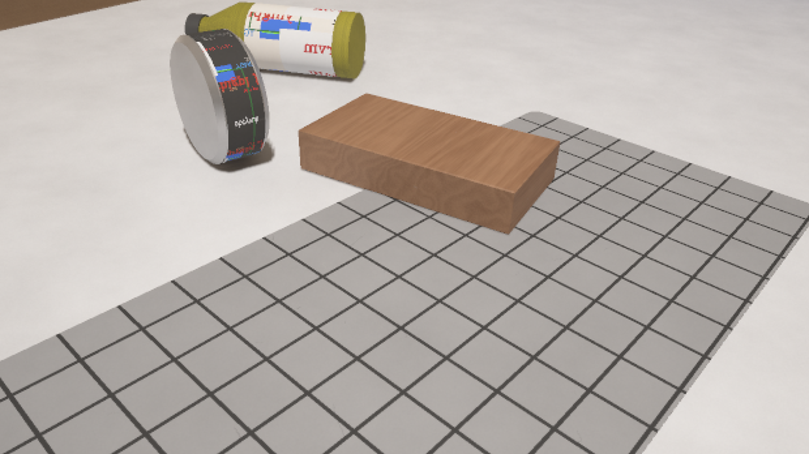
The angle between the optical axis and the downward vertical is 57 degrees.
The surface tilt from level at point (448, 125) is 0 degrees.
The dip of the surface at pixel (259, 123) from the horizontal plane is 83 degrees.
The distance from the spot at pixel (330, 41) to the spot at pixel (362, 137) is 178 mm.
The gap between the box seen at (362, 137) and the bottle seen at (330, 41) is 91 mm.
